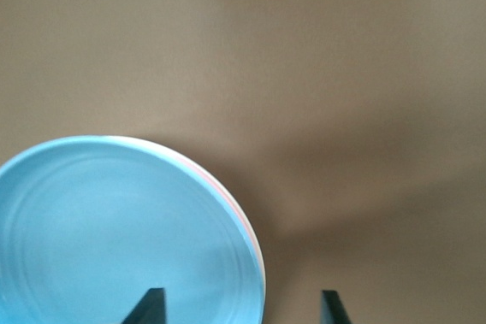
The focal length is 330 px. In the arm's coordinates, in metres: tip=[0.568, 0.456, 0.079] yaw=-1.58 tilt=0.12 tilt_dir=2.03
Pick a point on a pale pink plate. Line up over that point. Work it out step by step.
Pale pink plate: at (254, 243)
Spot straight below the gripper: (258, 261)
Offset right in the picture: about -0.002 m
Offset up in the picture: about 0.011 m
Picture right, in the arm's axes = (cos(yaw), sin(yaw)) = (cos(-1.58), sin(-1.58)) = (-0.009, -1.000)
Picture up, in the arm's axes = (-sin(yaw), cos(yaw)) = (1.000, -0.009)
Move = offset right * picture right + offset up * picture up = -0.002 * (-0.009, -1.000) + 0.011 * (1.000, -0.009) = (0.011, 0.002) m
Goal = tip + move = (0.568, 0.456) + (0.011, 0.002) = (0.579, 0.458) m
Length of the move = sqrt(0.011^2 + 0.002^2) = 0.011 m
Already lined up (within 0.02 m)? 0.011 < 0.02, so yes
